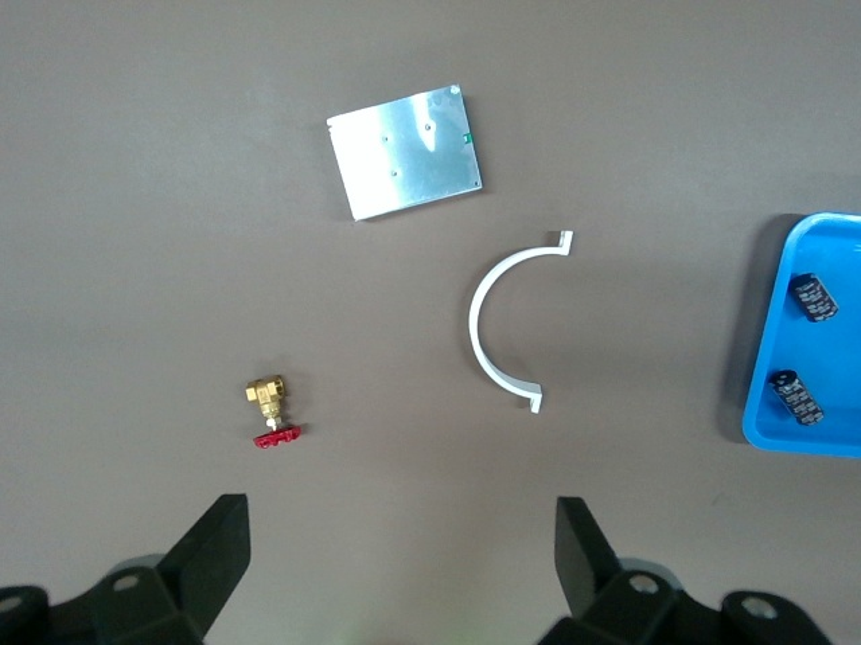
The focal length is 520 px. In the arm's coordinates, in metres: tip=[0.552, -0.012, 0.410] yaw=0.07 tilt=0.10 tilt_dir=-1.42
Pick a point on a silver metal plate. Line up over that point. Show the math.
Silver metal plate: at (405, 151)
Where the gripper would land: (422, 312)
Offset right in the picture ≈ -0.010 m
Offset up in the picture ≈ 0.165 m
Picture right, in the arm's axes = (cos(yaw), sin(yaw)) = (cos(0.07), sin(0.07)) = (0.998, 0.070)
Picture up, in the arm's axes = (-sin(yaw), cos(yaw)) = (-0.070, 0.998)
Move = offset right × picture right + offset up × picture up = -0.010 × (0.998, 0.070) + 0.165 × (-0.070, 0.998) = (-0.022, 0.164) m
New position = tip + move = (0.552, -0.012) + (-0.022, 0.164) = (0.530, 0.152) m
Length of the move = √((-0.022)² + 0.164²) = 0.165 m
Lined up before the move (within 0.02 m)? 0.165 ≥ 0.02, so no
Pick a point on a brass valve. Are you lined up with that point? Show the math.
Brass valve: at (267, 393)
Where the gripper would land: (422, 312)
Offset right in the picture ≈ -0.172 m
Offset up in the picture ≈ -0.082 m
Picture right, in the arm's axes = (cos(yaw), sin(yaw)) = (cos(0.07), sin(0.07)) = (0.998, 0.070)
Picture up, in the arm's axes = (-sin(yaw), cos(yaw)) = (-0.070, 0.998)
Move = offset right × picture right + offset up × picture up = -0.172 × (0.998, 0.070) + (-0.082) × (-0.070, 0.998) = (-0.166, -0.094) m
New position = tip + move = (0.552, -0.012) + (-0.166, -0.094) = (0.386, -0.106) m
Length of the move = √((-0.166)² + (-0.094)²) = 0.191 m
Lined up (within 0.02 m)? 0.191 ≥ 0.02, so no
